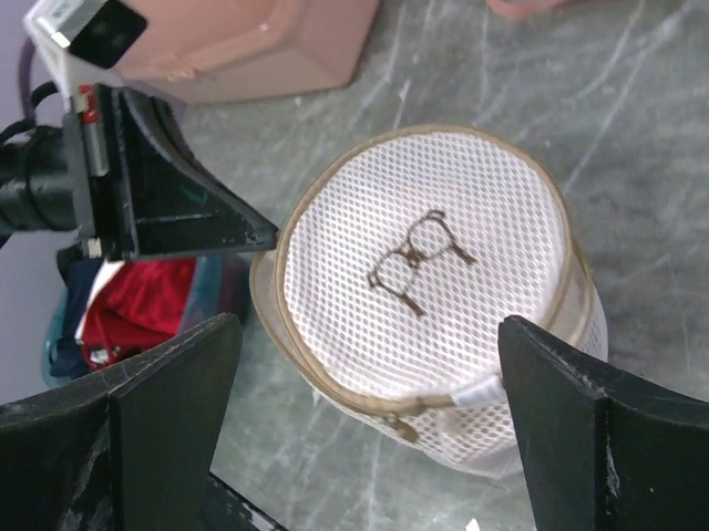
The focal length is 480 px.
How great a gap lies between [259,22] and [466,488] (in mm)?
437

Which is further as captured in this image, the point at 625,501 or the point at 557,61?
the point at 557,61

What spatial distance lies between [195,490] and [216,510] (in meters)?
0.41

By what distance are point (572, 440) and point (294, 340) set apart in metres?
0.18

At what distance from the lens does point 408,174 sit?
0.877 feet

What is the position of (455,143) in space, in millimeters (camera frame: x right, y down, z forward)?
(56, -68, 262)

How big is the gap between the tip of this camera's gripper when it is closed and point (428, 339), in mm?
92

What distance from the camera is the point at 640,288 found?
278 millimetres

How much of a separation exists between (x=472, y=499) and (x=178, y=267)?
359 millimetres

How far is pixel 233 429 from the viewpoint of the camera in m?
0.49

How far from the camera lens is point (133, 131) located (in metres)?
0.28

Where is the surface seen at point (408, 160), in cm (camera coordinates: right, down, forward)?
(3.1, -5.9, 27.0)

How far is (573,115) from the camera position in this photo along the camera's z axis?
34.3 cm

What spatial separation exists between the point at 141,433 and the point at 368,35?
1.779ft

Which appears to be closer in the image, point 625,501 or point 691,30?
point 625,501

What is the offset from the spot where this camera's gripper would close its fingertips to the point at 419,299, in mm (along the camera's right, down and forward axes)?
(28, -1, 93)

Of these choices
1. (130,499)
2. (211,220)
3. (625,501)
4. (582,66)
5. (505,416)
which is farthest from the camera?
(582,66)

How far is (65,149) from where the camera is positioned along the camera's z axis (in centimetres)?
27.2

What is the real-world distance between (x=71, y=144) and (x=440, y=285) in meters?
0.21

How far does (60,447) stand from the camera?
0.07 m

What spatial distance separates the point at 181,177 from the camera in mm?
294

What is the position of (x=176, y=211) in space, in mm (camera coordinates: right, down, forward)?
(-106, -32, 297)

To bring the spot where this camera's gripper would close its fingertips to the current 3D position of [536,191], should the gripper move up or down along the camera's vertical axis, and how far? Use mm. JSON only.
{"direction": "up", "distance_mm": 55}

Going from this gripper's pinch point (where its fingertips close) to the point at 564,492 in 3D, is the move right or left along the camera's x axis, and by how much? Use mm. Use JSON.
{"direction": "right", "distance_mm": 36}

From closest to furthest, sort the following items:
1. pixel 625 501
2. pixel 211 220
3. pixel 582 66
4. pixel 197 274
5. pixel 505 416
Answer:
pixel 625 501, pixel 505 416, pixel 211 220, pixel 582 66, pixel 197 274

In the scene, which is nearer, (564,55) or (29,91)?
(564,55)

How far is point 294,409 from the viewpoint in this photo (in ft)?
1.46
